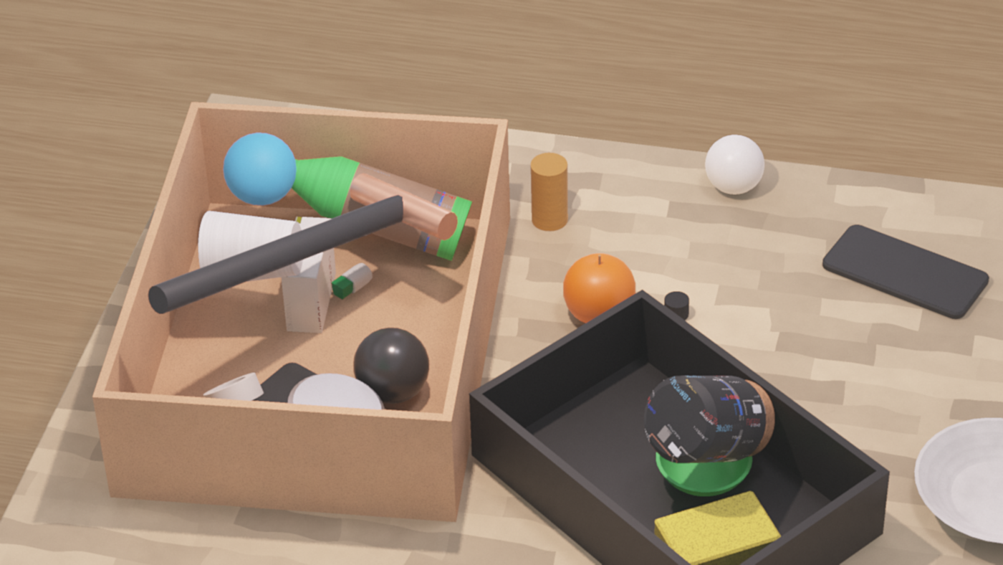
1. Is the camera more than 10 feet away from the plug at x=352, y=280?
[1] Yes [2] No
[2]
2. If I'm looking through this camera, how far away is the sponge at x=718, y=531?
[1] 7.1 feet [2] 11.9 feet
[1]
3. Range to the cap at x=678, y=303?
[1] 7.8 feet [2] 3.8 feet
[1]
4. How do the surface at x=162, y=156 and the surface at x=493, y=399 compare, which is closer to the camera?
[1] the surface at x=493, y=399 [2] the surface at x=162, y=156
[1]
5. Let me check the distance from the cylinder at x=549, y=191 to the surface at x=792, y=456.
[1] 0.7 feet [2] 1.3 feet
[2]
6. depth of the cylinder at x=549, y=191
[1] 8.1 feet [2] 13.7 feet
[1]
